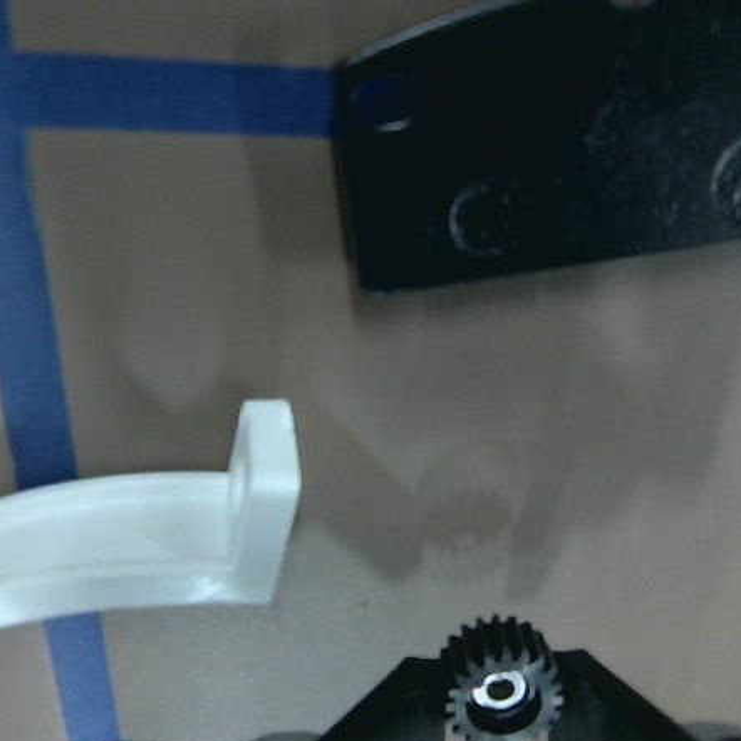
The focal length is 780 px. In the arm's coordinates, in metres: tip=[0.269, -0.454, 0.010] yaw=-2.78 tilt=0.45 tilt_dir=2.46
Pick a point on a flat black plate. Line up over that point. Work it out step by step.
Flat black plate: pixel (604, 141)
Spot straight below the gripper: (469, 626)
Gap right in the image ≈ 0.017 m
Gap up in the image ≈ 0.106 m
Image right, in the arm's axes = (cos(yaw), sin(yaw)) = (cos(-2.78), sin(-2.78)) = (-0.935, -0.354)
Image up, in the arm's axes = (-sin(yaw), cos(yaw)) = (0.354, -0.935)
Move = gap right × image right + gap up × image up = 0.017 × (-0.935, -0.354) + 0.106 × (0.354, -0.935) = (0.022, -0.105) m
Goal = tip + move = (0.269, -0.454) + (0.022, -0.105) = (0.291, -0.559) m
Length of the move = √(0.022² + (-0.105)²) = 0.107 m
Already lined up (within 0.02 m)? 0.107 ≥ 0.02, so no
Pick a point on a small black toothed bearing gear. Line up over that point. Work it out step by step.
Small black toothed bearing gear: pixel (503, 698)
Spot straight below the gripper: (469, 626)
Gap right in the image ≈ -0.003 m
Gap up in the image ≈ 0.012 m, ignoring height (the point only appears below the landing spot because of the viewpoint)
Image right, in the arm's axes = (cos(yaw), sin(yaw)) = (cos(-2.78), sin(-2.78)) = (-0.935, -0.354)
Image up, in the arm's axes = (-sin(yaw), cos(yaw)) = (0.354, -0.935)
Move = gap right × image right + gap up × image up = -0.003 × (-0.935, -0.354) + 0.012 × (0.354, -0.935) = (0.007, -0.010) m
Goal = tip + move = (0.269, -0.454) + (0.007, -0.010) = (0.276, -0.464) m
Length of the move = √(0.007² + (-0.010)²) = 0.012 m
Already lined up (within 0.02 m)? 0.012 < 0.02, so yes
